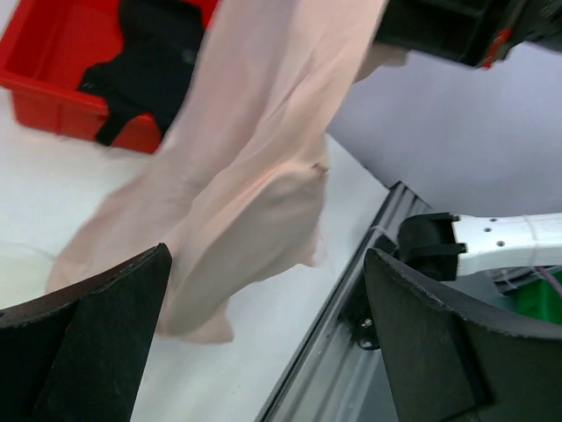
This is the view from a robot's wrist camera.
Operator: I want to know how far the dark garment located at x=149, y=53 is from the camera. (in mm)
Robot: 499 millimetres
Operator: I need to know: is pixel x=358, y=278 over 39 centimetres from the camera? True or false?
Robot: true
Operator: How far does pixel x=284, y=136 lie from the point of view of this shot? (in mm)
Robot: 127 millimetres
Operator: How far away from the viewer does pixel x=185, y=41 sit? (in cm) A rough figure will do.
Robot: 56 centimetres
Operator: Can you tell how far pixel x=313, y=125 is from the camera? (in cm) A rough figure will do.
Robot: 13 centimetres
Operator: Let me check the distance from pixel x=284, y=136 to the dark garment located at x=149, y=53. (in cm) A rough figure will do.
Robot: 47 centimetres
